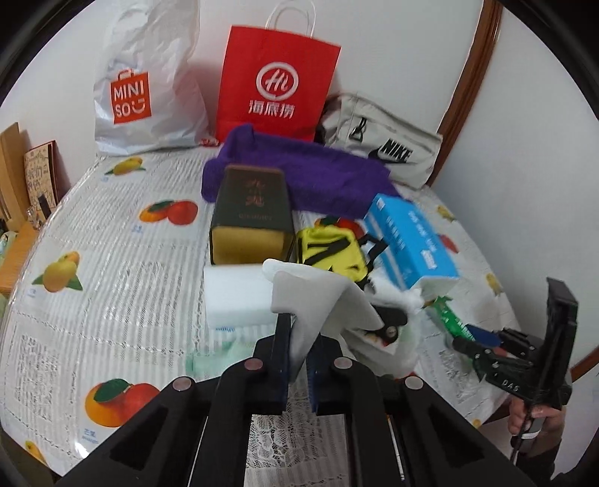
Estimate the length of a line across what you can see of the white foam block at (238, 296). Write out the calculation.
Actual span ≈ 5.5 cm
Endpoints: (236, 265), (241, 327)
Span in the image = √((241 − 236)² + (327 − 265)²) = 62 px
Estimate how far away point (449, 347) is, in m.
0.235
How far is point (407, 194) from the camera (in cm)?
51.0
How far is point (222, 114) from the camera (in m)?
0.397
